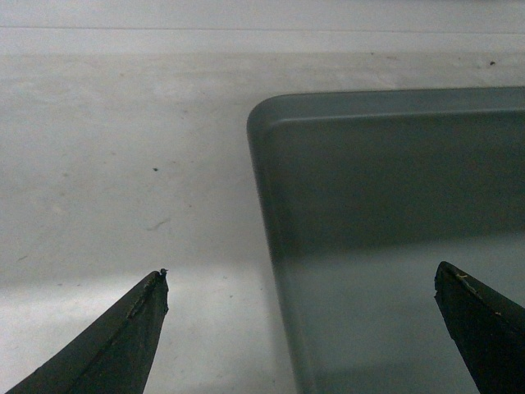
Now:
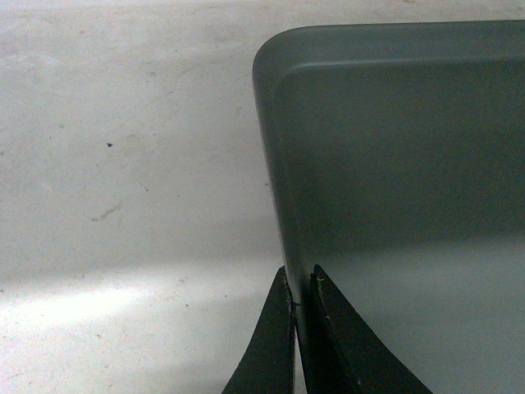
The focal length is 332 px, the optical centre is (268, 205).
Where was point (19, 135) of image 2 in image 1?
[78, 160]
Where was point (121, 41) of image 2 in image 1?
[156, 83]
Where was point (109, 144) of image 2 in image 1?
[155, 169]
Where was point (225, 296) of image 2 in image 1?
[261, 289]
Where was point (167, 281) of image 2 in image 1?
[213, 277]
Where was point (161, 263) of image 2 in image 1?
[207, 264]
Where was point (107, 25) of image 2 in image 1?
[142, 70]
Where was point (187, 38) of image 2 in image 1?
[212, 83]
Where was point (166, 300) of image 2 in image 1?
[213, 292]
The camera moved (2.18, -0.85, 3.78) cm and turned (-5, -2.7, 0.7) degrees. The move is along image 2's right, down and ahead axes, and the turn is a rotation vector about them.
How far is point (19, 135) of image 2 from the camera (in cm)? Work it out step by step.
In image 1: (78, 160)
Lens distortion: small
Without the rotation = (78, 160) rotated by (5, 2.7, -0.7) degrees = (95, 134)
Parallax in x = 95 - 19 = 76 px
Pixels from centre = 95 - 268 = -173 px
Depth = (focal length * move right - pixels from centre * move ahead) / parallax = (332 * 2.18 - (-173) * 3.78) / 76 = (723.76 - (-653.94)) / 76 = 1377.7 / 76 = 18.1 cm
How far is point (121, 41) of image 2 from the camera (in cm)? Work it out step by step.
In image 1: (156, 83)
Lens distortion: small
Without the rotation = (156, 83) rotated by (5, 2.7, -0.7) degrees = (168, 52)
Parallax in x = 168 - 121 = 47 px
Pixels from centre = 168 - 268 = -100 px
Depth = (focal length * move right - pixels from centre * move ahead) / parallax = (332 * 2.18 - (-100) * 3.78) / 47 = (723.76 - (-378)) / 47 = 1101.76 / 47 = 23.4 cm
